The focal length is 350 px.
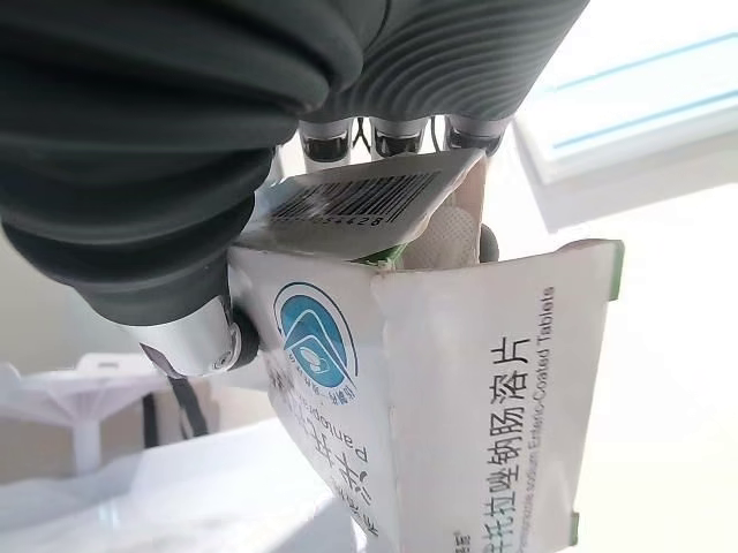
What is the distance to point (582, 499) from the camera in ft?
1.63

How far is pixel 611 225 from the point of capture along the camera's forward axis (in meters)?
0.57
